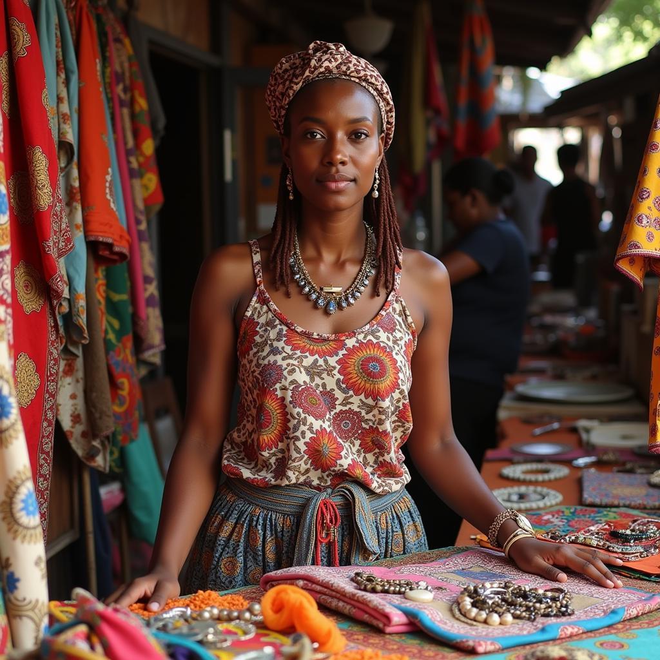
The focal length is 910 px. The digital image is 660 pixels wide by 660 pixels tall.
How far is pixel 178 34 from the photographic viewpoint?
16.9 feet

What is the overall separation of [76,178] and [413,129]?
12.8ft

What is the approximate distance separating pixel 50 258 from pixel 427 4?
16.5ft

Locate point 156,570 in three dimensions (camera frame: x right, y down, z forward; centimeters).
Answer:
(-31, 43, 161)

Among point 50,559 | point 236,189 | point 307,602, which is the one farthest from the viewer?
point 236,189

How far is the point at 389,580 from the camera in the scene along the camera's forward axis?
1.53 meters

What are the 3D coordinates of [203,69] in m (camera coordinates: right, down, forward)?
(-0.81, -1.68, 5.85)

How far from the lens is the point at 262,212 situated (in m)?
6.40

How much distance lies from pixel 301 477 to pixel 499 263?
254cm

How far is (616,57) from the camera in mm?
30953

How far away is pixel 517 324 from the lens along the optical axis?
14.0ft

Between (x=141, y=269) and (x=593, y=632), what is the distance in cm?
224

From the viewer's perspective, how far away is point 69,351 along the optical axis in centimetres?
276

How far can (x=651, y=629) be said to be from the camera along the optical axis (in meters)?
1.44

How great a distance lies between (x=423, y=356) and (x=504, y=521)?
0.42m

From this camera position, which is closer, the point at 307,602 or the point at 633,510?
the point at 307,602

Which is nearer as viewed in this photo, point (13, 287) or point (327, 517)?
point (327, 517)

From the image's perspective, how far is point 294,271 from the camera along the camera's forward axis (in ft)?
6.40

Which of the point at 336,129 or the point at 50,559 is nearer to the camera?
the point at 336,129

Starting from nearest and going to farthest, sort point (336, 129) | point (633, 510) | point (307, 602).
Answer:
point (307, 602)
point (336, 129)
point (633, 510)

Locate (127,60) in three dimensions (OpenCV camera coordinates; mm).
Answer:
(-746, -993, 3344)

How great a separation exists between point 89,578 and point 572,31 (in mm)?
6440

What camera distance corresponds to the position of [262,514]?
190 cm
